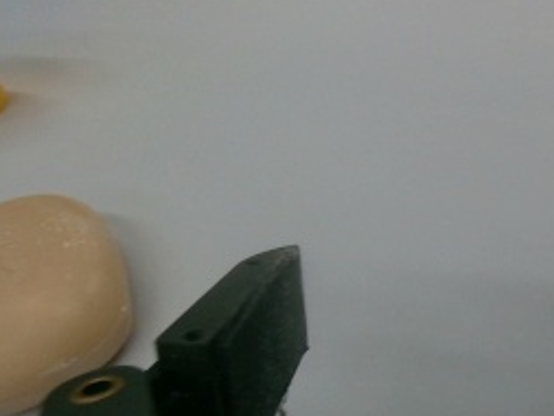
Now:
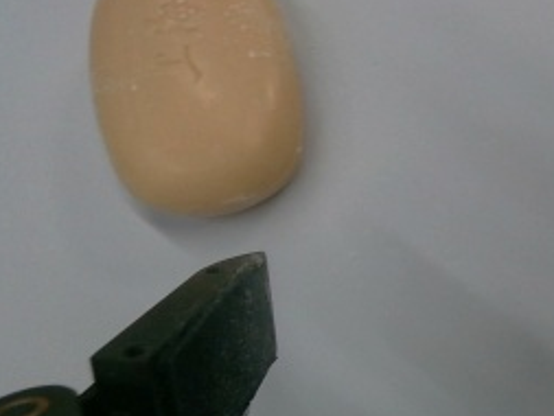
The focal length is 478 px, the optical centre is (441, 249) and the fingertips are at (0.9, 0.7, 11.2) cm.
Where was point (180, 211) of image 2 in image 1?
out of view
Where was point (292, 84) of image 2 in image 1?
[113, 258]
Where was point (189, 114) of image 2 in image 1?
out of view
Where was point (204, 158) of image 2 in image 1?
[11, 338]
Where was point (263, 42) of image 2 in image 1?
[80, 235]
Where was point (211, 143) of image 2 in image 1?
[19, 322]
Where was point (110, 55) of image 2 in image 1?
out of view
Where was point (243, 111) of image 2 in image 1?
[57, 286]
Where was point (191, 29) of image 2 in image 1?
[6, 244]
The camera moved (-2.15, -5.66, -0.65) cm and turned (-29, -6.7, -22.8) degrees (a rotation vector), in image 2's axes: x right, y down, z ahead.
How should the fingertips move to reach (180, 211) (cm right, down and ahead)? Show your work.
Match in image 1: out of view, so can't triangulate
Depth by eye ≈ 13.0 cm
Right of the camera = (x - centre x) · depth / focal length = (180 - 441) · 13.0 / 478 = -7.1 cm
Down from the camera = (y - centre y) · depth / focal length = (211 - 249) · 13.0 / 478 = -1.0 cm
From the fingertips = (right, down, depth) - fingertips = (-7.1, -1.0, 13.0) - (0.9, 0.7, 11.2) = (-8.0, -1.7, 1.8) cm
Would the fingertips close on that exact spot? no
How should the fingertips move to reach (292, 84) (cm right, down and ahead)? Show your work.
Match in image 1: (113, 258)
Lens distortion: small
Without the rotation = (113, 258) rotated by (29, 6.7, 22.8) degrees = (209, -132)
Disparity in y = -132 - 84 = -216 px
Pixels from centre = -132 - 249 = -381 px
Depth = (focal length · move down - pixels from centre · move ahead) / disparity = (478 · (-5.66) - (-381) · (-0.65)) / (-216) = (-2705.48 - 247.65) / (-216) = -2953.13 / (-216) = 13.7 cm
Right of the camera = (x - centre x) · depth / focal length = (292 - 441) · 13.7 / 478 = -4.3 cm
Down from the camera = (y - centre y) · depth / focal length = (84 - 249) · 13.7 / 478 = -4.7 cm
From the fingertips = (right, down, depth) - fingertips = (-4.3, -4.7, 13.7) - (0.9, 0.7, 11.2) = (-5.2, -5.4, 2.5) cm
Would the fingertips close on that exact spot? no
